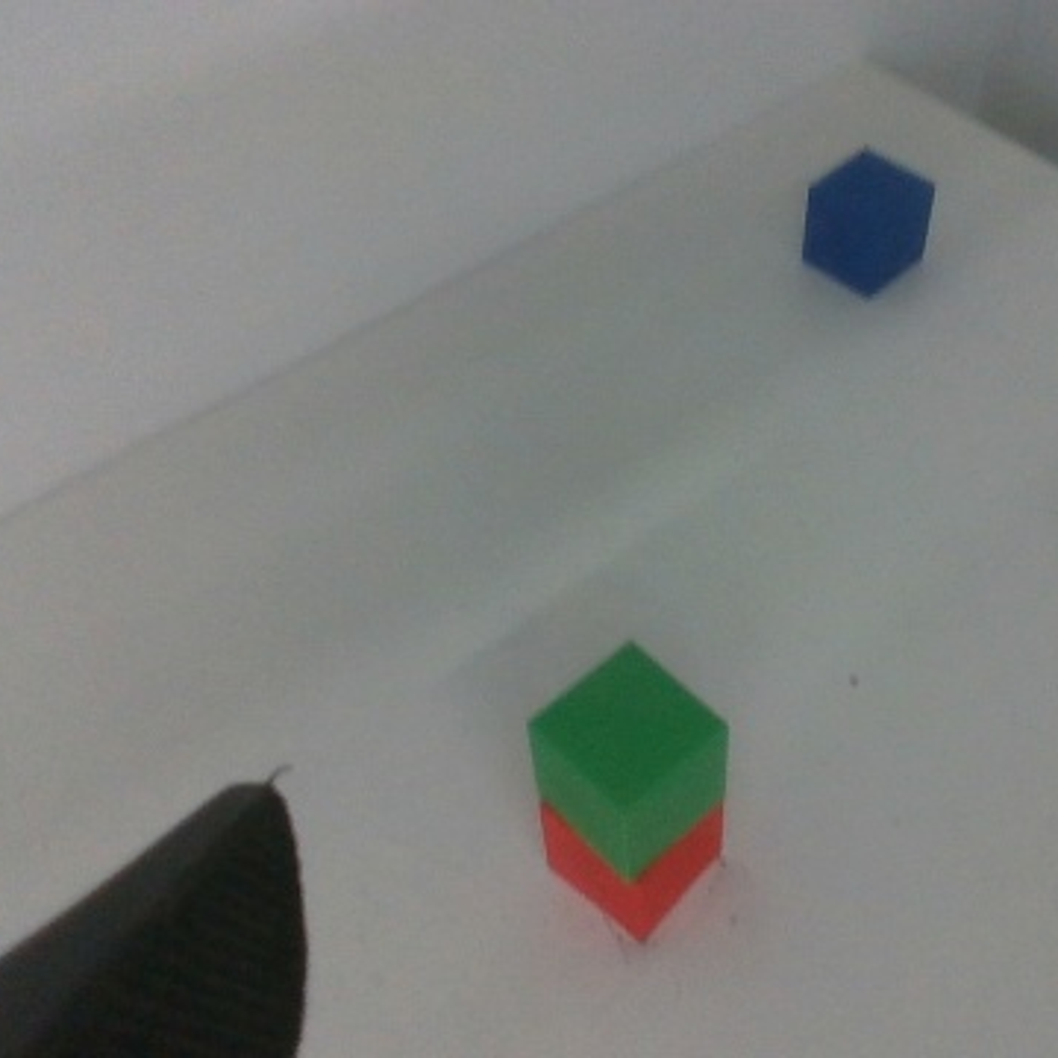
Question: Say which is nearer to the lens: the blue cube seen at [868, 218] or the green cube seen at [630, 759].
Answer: Comparing the blue cube seen at [868, 218] and the green cube seen at [630, 759], the smaller distance from the camera belongs to the green cube.

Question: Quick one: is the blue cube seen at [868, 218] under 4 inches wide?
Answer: yes

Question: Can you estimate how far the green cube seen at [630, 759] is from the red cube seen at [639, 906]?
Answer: Measured in 3D, the distance from the red cube seen at [639, 906] to the green cube seen at [630, 759] is 3.1 inches.

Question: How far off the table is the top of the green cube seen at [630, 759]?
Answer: The top of the green cube seen at [630, 759] is 4.3 inches above the table.

